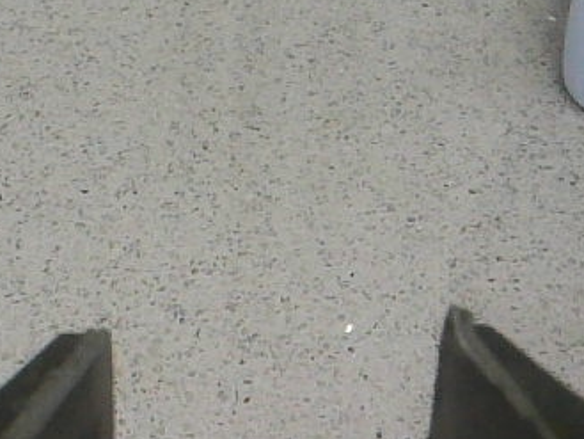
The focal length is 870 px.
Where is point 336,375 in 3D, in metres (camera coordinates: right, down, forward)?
(0.016, 0.057, 0.321)

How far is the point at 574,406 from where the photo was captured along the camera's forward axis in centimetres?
9.3

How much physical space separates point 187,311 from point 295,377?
0.049 metres

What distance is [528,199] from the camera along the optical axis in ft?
1.223

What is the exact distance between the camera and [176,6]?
1.411 ft

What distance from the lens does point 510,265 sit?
13.92 inches

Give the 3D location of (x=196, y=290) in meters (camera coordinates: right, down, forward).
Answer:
(-0.037, 0.027, 0.338)

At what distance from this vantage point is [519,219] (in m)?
0.366

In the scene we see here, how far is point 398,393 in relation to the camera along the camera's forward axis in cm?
31.9

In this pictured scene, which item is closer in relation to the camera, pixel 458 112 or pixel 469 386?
pixel 469 386

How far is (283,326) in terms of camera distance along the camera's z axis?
0.331 meters

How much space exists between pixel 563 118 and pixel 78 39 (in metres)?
0.230

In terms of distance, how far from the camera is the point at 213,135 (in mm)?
383

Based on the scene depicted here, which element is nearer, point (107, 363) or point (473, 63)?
point (107, 363)

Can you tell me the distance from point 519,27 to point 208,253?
0.202m

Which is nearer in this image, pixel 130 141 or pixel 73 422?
pixel 73 422

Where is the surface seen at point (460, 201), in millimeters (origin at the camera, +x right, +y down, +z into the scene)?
(71, -8, 370)

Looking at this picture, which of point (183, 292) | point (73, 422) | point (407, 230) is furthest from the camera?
point (407, 230)

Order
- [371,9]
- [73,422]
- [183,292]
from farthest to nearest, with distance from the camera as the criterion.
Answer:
[371,9]
[183,292]
[73,422]

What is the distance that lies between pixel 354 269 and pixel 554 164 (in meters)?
0.107

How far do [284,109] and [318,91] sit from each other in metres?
0.020

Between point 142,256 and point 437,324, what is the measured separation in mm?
118

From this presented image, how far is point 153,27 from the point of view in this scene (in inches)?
16.57
